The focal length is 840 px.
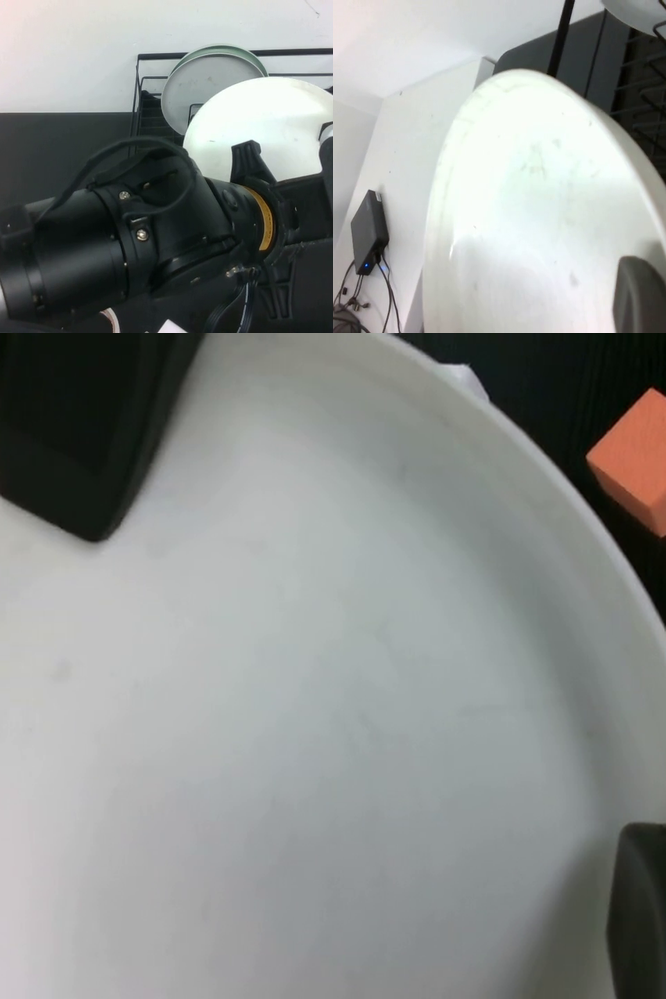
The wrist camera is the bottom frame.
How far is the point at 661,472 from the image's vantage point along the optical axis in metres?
0.34

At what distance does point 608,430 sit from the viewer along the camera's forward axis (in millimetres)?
390

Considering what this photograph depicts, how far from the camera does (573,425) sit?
15.74 inches

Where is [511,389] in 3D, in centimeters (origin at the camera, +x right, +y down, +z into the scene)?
(9.0, -14.0, 42.6)

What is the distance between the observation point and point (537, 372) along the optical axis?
1.378 ft

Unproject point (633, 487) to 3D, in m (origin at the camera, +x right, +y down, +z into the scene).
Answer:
(0.124, -0.074, 0.345)

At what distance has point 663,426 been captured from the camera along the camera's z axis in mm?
342

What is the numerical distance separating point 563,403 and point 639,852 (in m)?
0.35

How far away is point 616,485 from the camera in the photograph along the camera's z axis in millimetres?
354

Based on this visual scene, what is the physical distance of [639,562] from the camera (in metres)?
0.36

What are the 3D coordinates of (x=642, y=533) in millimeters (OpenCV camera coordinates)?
(135, -58, 364)

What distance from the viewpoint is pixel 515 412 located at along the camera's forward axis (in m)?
0.42

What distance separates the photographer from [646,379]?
386mm
